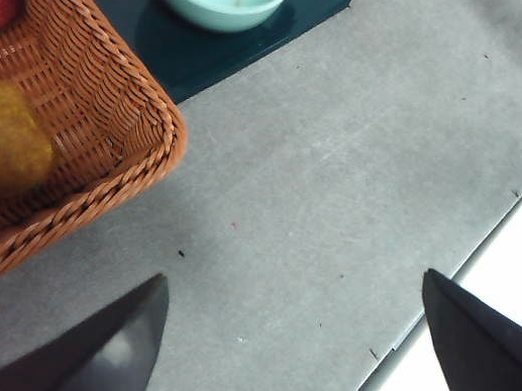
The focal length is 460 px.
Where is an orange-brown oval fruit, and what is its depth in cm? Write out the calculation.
Position in the image: (10, 151)
Edges: (11, 83), (11, 196)
Size in pixels = 196 − 83 = 113 px
True size ≈ 6.8 cm
Depth = focal length × true size ÷ size in pixels = 460 × 6.8 ÷ 113 = 27.7 cm
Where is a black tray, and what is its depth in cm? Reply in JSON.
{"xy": [190, 58], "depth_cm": 38.1}
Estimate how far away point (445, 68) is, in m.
0.481
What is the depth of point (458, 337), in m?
0.099
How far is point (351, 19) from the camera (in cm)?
46.2
